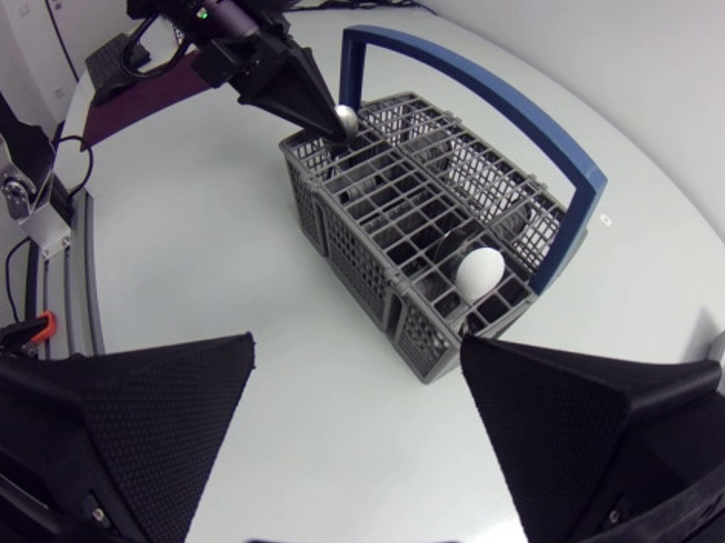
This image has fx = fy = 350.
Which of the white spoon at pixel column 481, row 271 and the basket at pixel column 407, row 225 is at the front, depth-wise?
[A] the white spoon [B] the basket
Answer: A
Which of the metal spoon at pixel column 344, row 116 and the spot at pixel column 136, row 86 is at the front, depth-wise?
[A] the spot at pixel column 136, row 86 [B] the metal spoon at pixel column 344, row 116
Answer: B
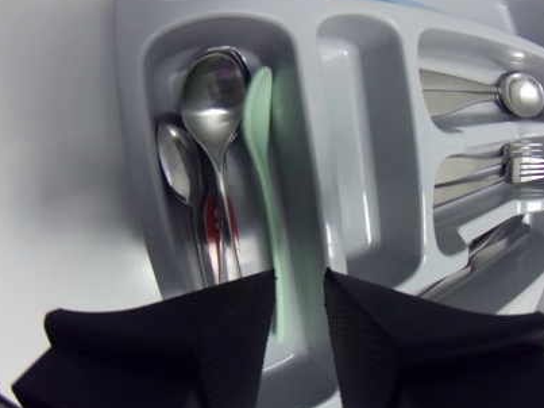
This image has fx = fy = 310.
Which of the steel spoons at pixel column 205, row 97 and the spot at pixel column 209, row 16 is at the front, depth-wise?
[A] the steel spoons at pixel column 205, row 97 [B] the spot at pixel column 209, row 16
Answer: B
